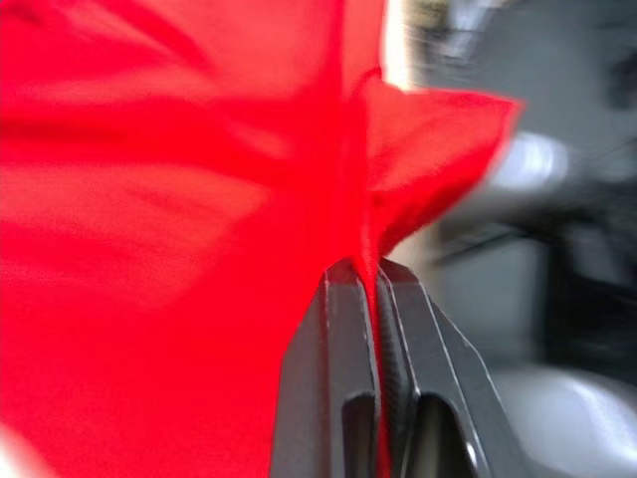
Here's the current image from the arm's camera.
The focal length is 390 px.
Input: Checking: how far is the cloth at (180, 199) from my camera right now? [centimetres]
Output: ~16.4 centimetres
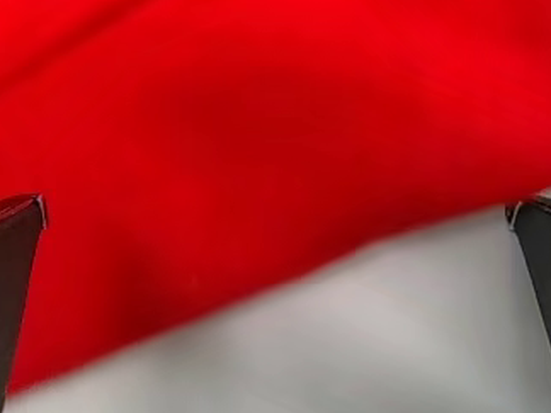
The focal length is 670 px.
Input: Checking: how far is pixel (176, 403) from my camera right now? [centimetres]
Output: ~13.4 centimetres
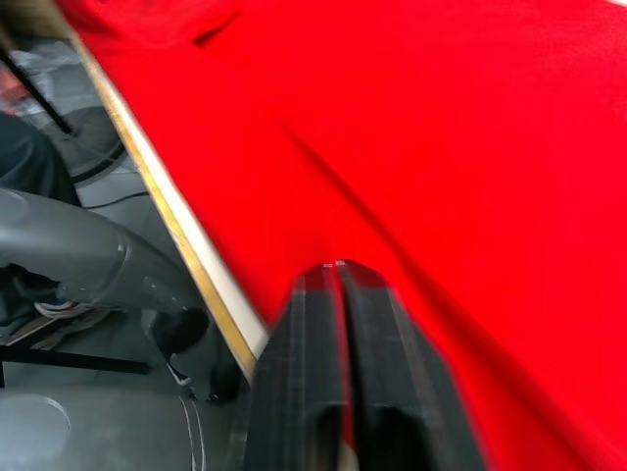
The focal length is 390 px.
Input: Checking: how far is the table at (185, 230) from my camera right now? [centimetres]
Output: ~15.1 centimetres
